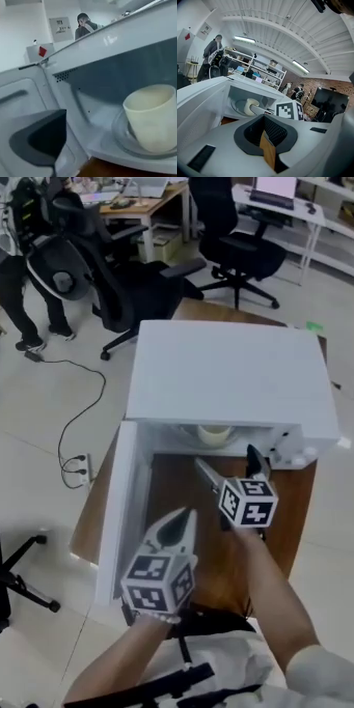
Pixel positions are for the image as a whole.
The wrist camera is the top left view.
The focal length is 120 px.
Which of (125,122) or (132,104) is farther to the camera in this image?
(125,122)

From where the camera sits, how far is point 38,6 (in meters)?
2.479

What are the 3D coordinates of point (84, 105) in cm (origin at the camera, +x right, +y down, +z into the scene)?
(-0.9, 4.0, 29.1)

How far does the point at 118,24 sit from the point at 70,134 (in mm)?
230

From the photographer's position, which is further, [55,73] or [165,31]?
[55,73]

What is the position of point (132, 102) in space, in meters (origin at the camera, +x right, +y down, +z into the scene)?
(0.068, 0.025, 0.181)

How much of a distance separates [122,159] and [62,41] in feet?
9.147

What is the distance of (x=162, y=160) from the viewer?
143 millimetres

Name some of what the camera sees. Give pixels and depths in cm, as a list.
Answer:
- cream cup (152, 116): 13.0 cm

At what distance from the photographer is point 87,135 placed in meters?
0.279

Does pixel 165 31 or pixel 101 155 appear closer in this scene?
pixel 165 31

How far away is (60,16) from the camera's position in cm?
253.9

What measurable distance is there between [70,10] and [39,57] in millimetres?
1495

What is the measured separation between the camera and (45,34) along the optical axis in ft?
8.628

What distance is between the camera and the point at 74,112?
26.6 cm

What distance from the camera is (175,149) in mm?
139

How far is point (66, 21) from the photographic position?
2.594 meters

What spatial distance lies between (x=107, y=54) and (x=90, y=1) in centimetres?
370.4
